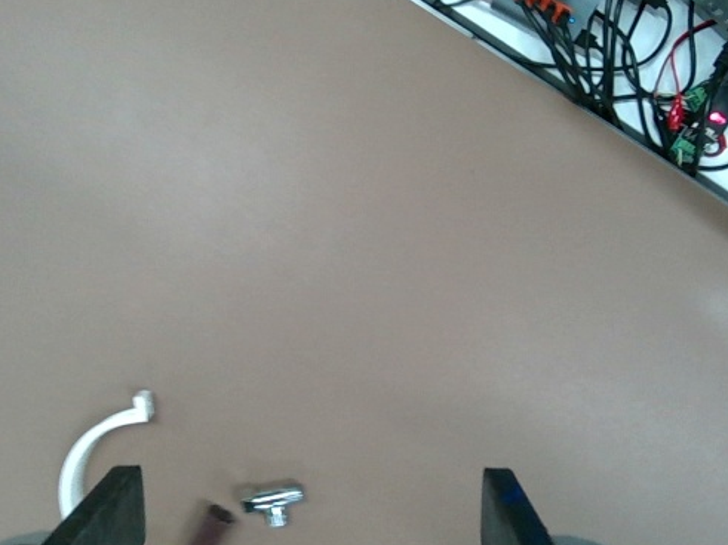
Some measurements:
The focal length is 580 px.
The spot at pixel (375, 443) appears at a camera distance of 58.6 centimetres.
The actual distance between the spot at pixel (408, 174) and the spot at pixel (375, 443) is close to 27.9 centimetres.
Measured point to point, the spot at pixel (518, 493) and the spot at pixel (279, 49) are 55.3 centimetres apart.
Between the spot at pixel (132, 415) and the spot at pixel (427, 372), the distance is 30.0 centimetres.
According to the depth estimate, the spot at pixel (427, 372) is 59.0 centimetres from the camera.
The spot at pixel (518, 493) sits 13.5 centimetres from the camera.
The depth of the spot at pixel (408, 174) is 59.4 centimetres.
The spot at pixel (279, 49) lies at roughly 59.4 centimetres from the camera.
